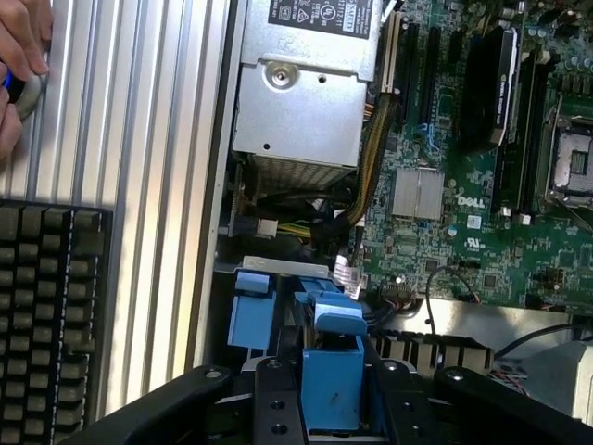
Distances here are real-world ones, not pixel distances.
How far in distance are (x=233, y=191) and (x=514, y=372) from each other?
298 millimetres

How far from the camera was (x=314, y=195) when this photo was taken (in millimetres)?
245

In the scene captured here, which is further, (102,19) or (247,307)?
(102,19)

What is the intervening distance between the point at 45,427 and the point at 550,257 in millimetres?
476

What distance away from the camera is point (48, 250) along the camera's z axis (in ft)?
0.99

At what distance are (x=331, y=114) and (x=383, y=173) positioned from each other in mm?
165

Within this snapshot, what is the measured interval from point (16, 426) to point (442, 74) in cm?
48.2

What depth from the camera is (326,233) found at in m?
0.26

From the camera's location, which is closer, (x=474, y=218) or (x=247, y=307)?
(x=247, y=307)

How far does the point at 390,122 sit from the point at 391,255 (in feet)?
0.43

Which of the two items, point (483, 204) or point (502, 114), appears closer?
point (502, 114)

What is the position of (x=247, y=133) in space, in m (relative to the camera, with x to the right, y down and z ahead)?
(-0.024, -0.046, 0.178)

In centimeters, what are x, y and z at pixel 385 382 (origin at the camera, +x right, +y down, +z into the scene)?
(2.5, 4.4, 10.1)

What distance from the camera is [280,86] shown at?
179 mm

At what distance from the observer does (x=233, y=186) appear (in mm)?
205

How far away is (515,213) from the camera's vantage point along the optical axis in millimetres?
327

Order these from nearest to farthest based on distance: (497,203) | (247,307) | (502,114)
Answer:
1. (247,307)
2. (502,114)
3. (497,203)

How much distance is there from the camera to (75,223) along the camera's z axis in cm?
30.4

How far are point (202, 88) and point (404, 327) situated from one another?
0.30 m

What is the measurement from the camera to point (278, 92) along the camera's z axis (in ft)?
0.59

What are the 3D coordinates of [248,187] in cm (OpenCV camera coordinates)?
(-2.8, -2.3, 21.8)

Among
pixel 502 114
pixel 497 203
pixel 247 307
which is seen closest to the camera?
pixel 247 307

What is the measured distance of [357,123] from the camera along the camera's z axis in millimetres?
182
